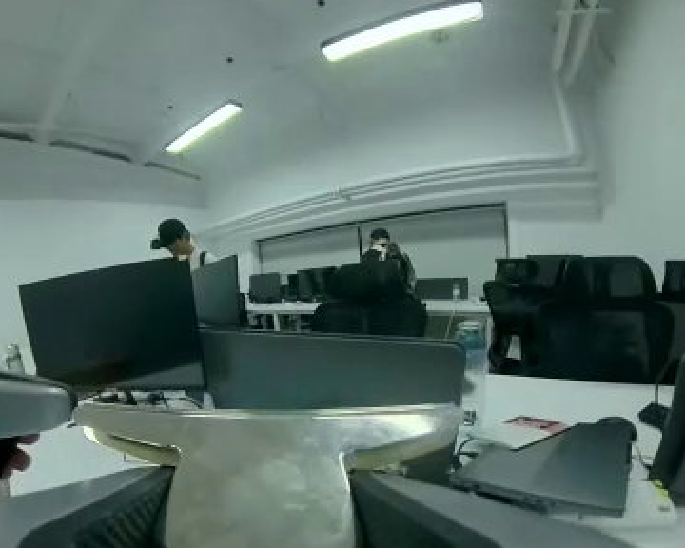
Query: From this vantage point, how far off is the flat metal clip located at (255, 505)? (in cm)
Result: Approx. 7.7 cm.
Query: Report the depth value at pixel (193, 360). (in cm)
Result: Approx. 65.3 cm.
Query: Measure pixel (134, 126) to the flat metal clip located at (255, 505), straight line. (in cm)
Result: Approx. 457.2 cm.
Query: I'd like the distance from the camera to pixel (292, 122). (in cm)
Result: Approx. 389.8 cm.
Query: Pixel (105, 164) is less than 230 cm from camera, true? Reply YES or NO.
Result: NO.
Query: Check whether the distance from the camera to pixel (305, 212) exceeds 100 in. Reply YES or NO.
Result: YES.
